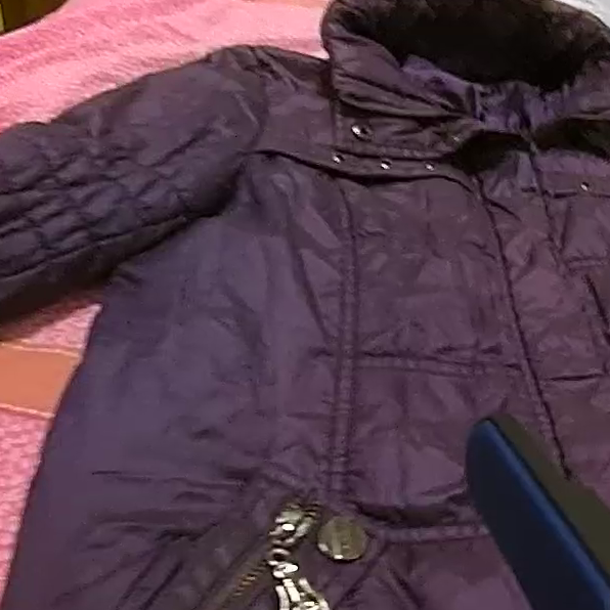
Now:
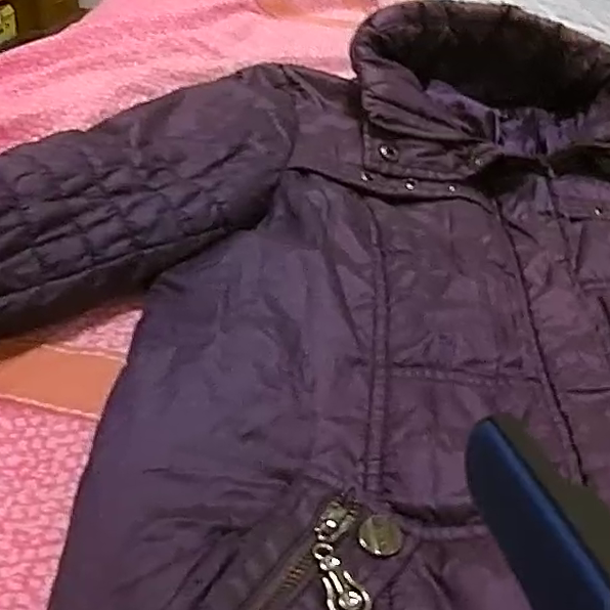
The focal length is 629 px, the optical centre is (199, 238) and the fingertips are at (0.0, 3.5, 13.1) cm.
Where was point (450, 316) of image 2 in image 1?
[422, 301]
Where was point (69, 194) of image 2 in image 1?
[22, 188]
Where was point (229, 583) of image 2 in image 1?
[177, 592]
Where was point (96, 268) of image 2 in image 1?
[51, 262]
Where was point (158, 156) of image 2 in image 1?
[118, 144]
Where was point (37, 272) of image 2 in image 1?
out of view
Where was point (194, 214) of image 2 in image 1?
[153, 203]
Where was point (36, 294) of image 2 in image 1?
out of view
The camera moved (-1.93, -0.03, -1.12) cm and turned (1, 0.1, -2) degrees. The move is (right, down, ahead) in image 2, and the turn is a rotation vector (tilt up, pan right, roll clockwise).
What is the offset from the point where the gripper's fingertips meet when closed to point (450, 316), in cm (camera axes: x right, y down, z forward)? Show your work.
Same point in image 1: (422, 301)
Lens distortion: too large to triangulate
Estimated depth ≈ 27.2 cm
Right of the camera ≈ 11.5 cm
Down from the camera ≈ 3.6 cm
Offset = (right, down, depth) - fingertips = (11.5, 3.6, 27.2) - (0.0, 3.5, 13.1) = (11.5, 0.1, 14.1) cm
Between the fingers? no
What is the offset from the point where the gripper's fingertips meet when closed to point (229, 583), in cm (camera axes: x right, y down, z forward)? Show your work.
Same point in image 1: (177, 592)
Lens distortion: too large to triangulate
Estimated depth ≈ 17.1 cm
Right of the camera ≈ 0.9 cm
Down from the camera ≈ 10.5 cm
Offset = (right, down, depth) - fingertips = (0.9, 10.5, 17.1) - (0.0, 3.5, 13.1) = (0.9, 7.0, 4.0) cm
Between the fingers? no
